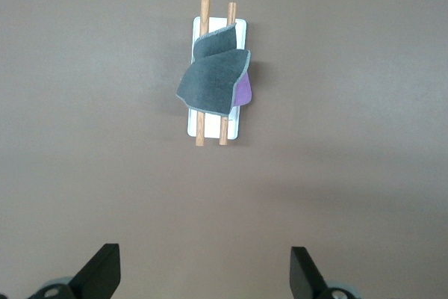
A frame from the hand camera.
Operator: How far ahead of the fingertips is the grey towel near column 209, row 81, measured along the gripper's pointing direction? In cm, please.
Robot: 32.3 cm along the approach axis.
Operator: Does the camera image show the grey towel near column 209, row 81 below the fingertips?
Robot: No.
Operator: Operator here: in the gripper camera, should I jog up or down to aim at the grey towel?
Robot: Camera frame says up.
